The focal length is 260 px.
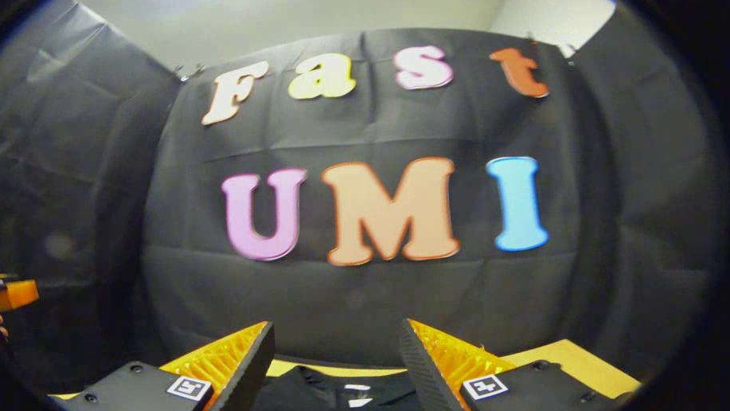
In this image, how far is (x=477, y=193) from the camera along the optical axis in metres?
0.700

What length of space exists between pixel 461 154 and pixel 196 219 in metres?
0.858

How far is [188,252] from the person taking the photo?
69.6 cm

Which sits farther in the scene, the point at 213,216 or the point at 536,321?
the point at 213,216

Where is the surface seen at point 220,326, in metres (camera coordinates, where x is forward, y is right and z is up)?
(0.655, -0.449, -0.428)

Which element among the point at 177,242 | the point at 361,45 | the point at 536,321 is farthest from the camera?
the point at 361,45

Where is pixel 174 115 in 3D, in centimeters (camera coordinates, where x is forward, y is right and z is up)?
(86.9, -80.8, 48.5)

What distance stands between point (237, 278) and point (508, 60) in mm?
1377

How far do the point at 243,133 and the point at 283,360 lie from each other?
2.789ft

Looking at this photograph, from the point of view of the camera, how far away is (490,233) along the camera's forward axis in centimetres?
66.5

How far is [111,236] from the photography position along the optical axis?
2.014 ft

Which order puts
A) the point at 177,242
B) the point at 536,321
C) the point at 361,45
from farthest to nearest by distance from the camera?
the point at 361,45 → the point at 177,242 → the point at 536,321

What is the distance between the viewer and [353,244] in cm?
70.9

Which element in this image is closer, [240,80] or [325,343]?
[325,343]

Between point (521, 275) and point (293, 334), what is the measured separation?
68.8 centimetres

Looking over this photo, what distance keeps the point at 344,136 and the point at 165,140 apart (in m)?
0.765

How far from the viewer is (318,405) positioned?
351 mm

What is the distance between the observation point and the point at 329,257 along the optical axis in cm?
70.6

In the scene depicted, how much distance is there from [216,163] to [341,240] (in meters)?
0.511

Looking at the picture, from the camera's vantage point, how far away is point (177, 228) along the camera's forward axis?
71.7 centimetres

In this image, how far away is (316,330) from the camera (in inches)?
25.87

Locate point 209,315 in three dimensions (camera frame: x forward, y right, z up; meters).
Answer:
(0.656, -0.488, -0.392)

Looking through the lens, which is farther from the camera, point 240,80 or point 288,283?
point 240,80
